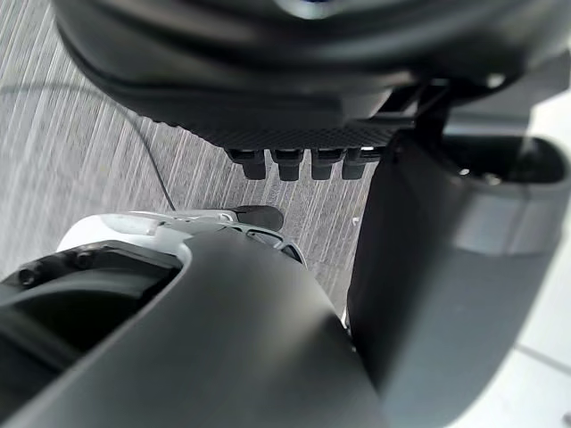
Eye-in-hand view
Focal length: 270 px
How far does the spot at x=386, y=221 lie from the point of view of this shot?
That's 64 millimeters.
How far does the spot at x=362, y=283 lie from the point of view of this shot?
That's 76 millimeters.
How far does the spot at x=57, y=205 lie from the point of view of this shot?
That's 540 millimeters.
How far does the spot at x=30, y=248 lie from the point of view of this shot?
That's 538 millimeters.
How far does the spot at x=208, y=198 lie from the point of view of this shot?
That's 585 millimeters.
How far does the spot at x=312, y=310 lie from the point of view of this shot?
That's 91 millimeters.
